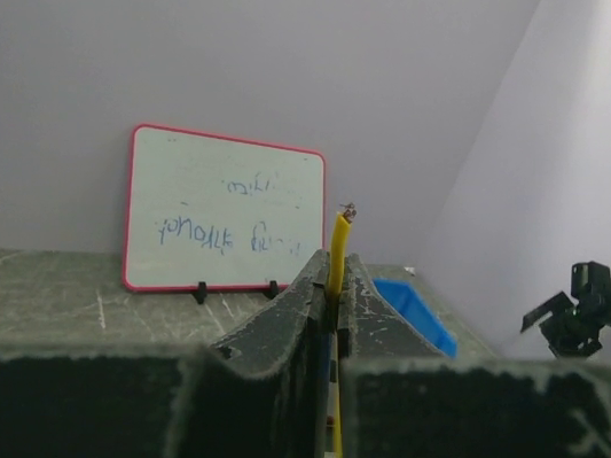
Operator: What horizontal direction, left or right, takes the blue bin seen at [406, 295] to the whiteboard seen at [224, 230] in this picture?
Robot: left
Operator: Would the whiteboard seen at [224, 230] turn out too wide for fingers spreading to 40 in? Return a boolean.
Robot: False
